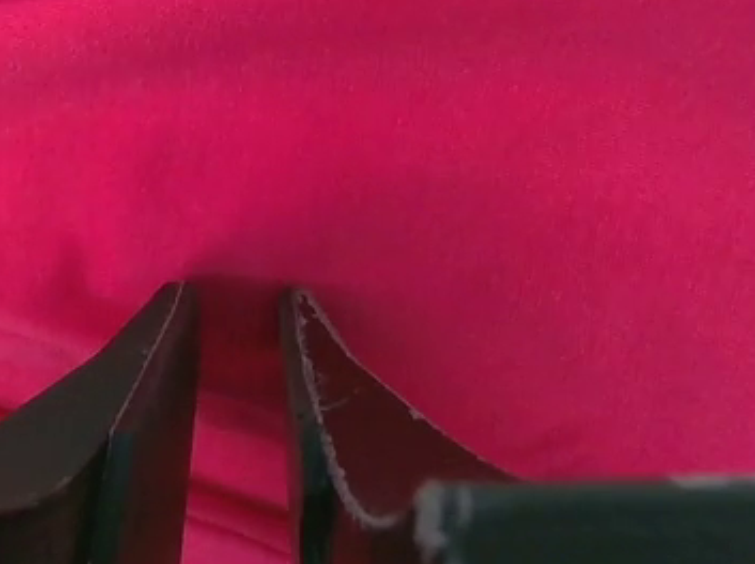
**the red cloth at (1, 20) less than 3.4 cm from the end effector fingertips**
No

